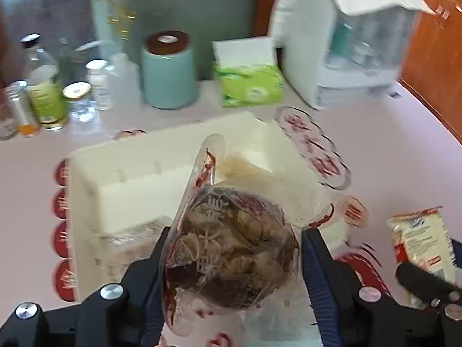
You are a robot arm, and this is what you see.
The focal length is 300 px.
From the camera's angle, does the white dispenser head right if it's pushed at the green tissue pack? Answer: no
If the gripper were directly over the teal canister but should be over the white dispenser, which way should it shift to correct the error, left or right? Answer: right
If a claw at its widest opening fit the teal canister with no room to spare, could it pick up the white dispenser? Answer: no
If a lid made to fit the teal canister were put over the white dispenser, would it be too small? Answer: yes
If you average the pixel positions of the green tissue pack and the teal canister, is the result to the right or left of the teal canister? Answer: right
